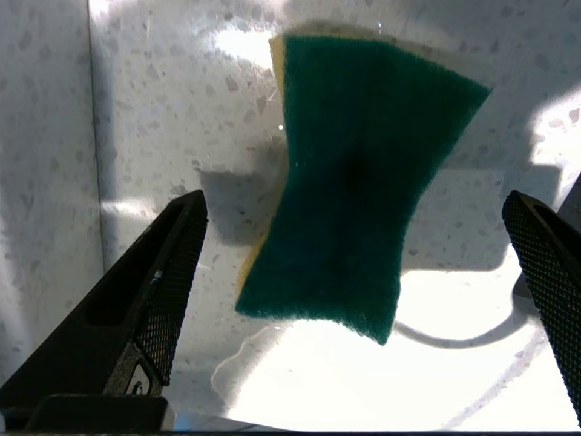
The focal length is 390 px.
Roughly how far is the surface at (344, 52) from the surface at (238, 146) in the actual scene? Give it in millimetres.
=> 46
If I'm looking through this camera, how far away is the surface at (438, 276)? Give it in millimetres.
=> 145
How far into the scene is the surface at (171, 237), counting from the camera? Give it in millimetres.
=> 101
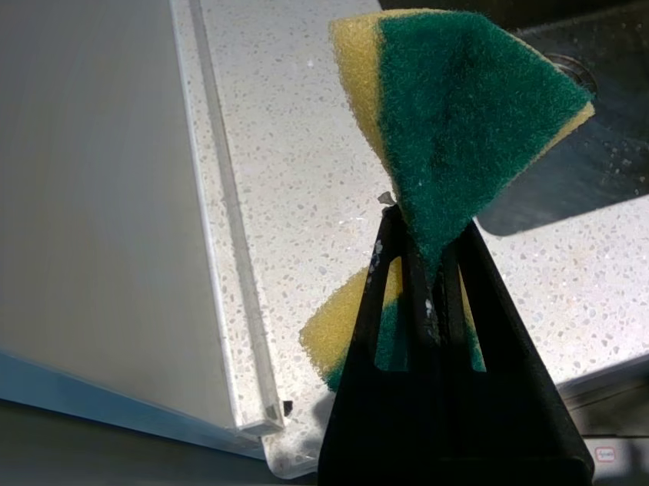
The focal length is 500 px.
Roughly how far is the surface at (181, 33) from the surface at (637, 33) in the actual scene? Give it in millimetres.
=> 615
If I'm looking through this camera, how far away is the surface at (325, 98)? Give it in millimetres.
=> 405
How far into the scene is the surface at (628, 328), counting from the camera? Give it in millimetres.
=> 285
